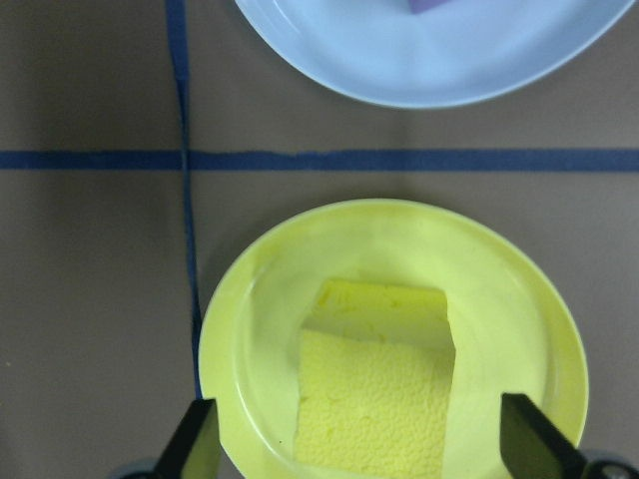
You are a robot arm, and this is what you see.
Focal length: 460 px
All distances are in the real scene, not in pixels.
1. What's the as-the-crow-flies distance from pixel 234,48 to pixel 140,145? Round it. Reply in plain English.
~7cm
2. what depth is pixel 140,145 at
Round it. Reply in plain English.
Roughly 24cm from the viewpoint.
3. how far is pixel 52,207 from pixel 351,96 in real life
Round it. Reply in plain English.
It comes to 18cm.
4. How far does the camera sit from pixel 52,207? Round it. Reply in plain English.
26cm.
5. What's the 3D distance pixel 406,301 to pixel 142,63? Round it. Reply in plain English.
About 18cm apart.
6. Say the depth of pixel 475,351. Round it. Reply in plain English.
I'd say 23cm.
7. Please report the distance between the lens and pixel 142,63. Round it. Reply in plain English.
Estimated at 23cm.
